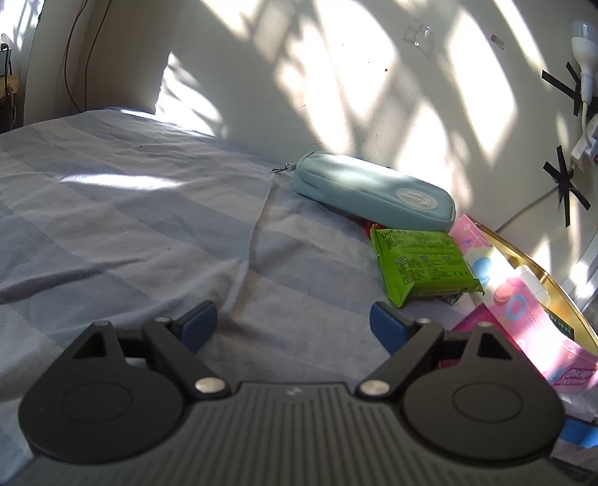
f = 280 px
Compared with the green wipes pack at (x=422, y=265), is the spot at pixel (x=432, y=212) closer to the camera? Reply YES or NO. NO.
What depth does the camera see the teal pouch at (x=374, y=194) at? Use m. 0.323 metres.
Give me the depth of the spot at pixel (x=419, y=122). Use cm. 39.7 centimetres.
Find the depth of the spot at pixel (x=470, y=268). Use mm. 259 millimetres.
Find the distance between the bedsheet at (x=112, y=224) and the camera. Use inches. 7.1 inches.
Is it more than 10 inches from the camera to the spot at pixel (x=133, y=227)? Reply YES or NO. NO.
